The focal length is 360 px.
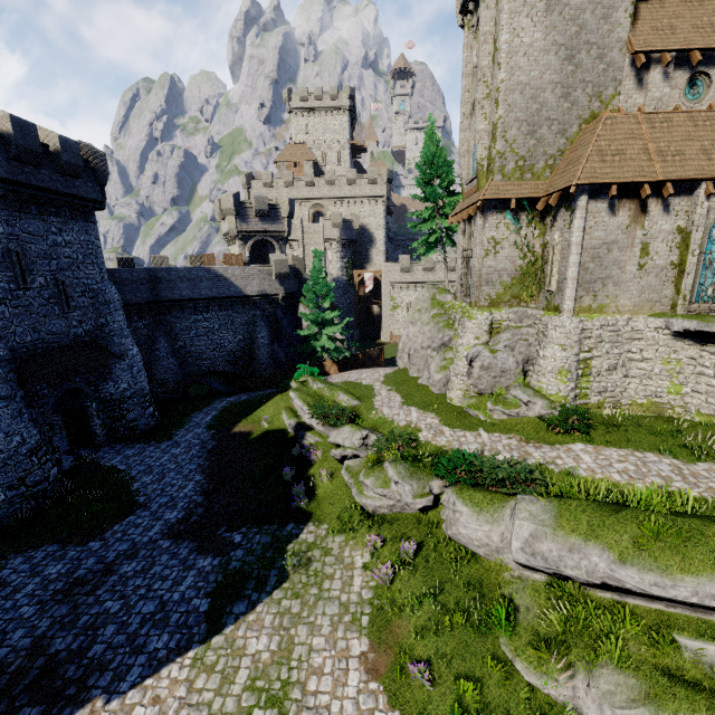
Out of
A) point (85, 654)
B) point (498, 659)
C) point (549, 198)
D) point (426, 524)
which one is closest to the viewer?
point (498, 659)

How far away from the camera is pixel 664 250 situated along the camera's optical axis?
16.0m

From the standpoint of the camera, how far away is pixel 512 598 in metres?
10.0

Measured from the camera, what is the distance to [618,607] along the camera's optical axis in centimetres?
878

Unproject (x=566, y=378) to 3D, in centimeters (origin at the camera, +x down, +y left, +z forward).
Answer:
(94, -951, 1623)

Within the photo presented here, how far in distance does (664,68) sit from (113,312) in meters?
32.0

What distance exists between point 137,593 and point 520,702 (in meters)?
11.1

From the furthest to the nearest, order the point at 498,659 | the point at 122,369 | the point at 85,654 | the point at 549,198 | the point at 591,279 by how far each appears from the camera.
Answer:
the point at 122,369
the point at 549,198
the point at 591,279
the point at 85,654
the point at 498,659

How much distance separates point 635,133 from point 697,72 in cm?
536

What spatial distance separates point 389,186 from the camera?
5112cm

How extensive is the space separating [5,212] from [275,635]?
2078 centimetres

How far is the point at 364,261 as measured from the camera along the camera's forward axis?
177 ft

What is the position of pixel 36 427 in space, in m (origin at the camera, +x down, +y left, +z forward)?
(3.43, 15.79, 17.58)

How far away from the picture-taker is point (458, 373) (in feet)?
64.7

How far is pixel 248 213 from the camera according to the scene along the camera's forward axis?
113ft

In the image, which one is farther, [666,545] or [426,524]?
[426,524]

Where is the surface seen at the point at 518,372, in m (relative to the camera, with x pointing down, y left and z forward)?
(0.76, -8.16, 18.08)

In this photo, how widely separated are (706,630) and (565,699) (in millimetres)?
3378

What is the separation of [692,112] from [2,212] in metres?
31.2

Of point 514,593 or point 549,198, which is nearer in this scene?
point 514,593

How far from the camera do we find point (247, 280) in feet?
104

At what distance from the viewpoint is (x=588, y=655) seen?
8188 millimetres
